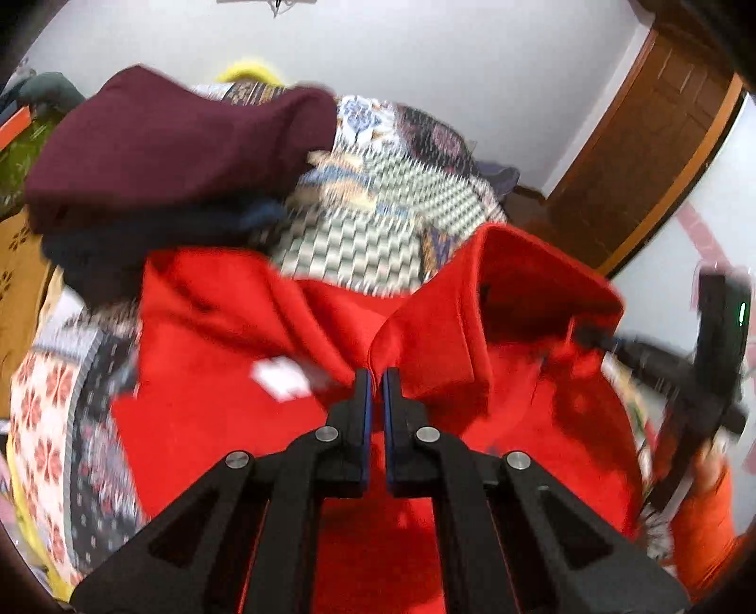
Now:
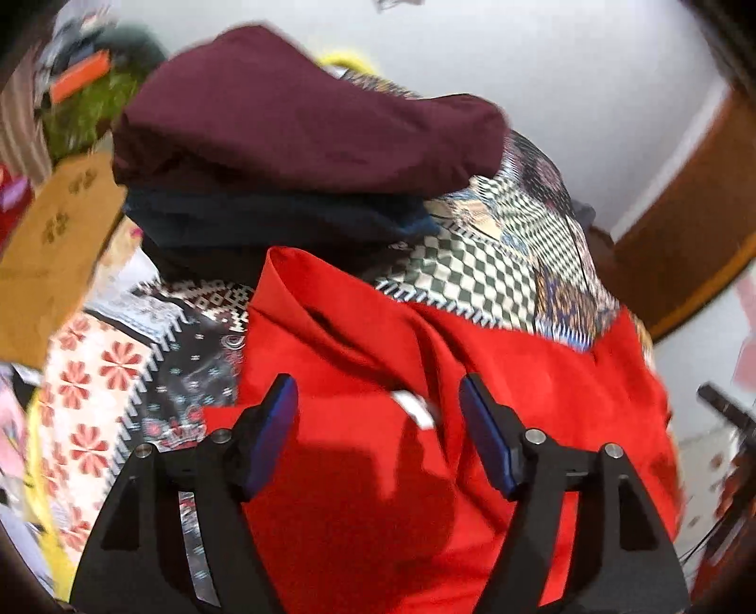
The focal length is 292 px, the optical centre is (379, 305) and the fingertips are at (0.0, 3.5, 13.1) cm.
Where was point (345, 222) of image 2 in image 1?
[194, 227]
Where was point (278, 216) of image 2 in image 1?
[143, 234]
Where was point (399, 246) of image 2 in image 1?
[263, 235]
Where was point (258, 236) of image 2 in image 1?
[139, 255]
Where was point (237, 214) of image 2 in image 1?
[116, 240]
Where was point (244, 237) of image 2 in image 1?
[130, 258]
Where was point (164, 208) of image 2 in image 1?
[68, 249]
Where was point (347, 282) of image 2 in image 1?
[210, 273]
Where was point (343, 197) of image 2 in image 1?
[182, 206]
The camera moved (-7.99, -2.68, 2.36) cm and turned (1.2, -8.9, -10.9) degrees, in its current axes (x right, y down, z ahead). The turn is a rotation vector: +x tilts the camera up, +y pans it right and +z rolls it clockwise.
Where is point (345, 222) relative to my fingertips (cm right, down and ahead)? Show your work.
Match in image 1: (194, 227)
Lens distortion: too large to triangulate
Depth: about 19.2 cm
Right of the camera: about -2.3 cm
Down from the camera: about -5.7 cm
From the fingertips = (right, down, depth) - fingertips = (-2.3, -5.7, 19.2) - (0.0, 3.5, 13.1) = (-2.3, -9.2, 6.1) cm
If I closed now, would that point be between the fingertips? no
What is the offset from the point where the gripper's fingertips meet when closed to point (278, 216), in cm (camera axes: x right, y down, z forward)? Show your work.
Match in image 1: (143, 234)
Lens distortion: too large to triangulate
Depth: about 17.3 cm
Right of the camera: about -6.5 cm
Down from the camera: about -5.7 cm
From the fingertips = (right, down, depth) - fingertips = (-6.5, -5.7, 17.3) - (0.0, 3.5, 13.1) = (-6.5, -9.2, 4.2) cm
If I closed now, would that point be between the fingertips? no
